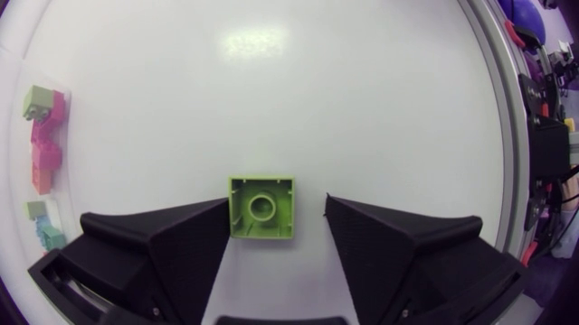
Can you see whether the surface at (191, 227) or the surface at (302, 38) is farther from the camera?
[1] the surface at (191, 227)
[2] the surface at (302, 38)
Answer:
[2]
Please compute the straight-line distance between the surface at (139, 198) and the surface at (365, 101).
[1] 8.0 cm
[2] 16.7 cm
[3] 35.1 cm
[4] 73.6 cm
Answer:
[2]
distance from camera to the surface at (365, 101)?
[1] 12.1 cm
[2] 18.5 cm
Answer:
[1]
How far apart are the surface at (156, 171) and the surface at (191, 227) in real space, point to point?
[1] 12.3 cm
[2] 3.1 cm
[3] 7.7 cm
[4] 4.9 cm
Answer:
[3]
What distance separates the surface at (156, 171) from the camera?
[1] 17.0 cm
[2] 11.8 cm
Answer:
[2]
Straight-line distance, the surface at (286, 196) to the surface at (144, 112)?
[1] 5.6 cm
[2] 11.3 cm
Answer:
[2]
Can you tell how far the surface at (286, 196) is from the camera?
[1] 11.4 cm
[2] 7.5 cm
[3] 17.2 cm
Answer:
[1]
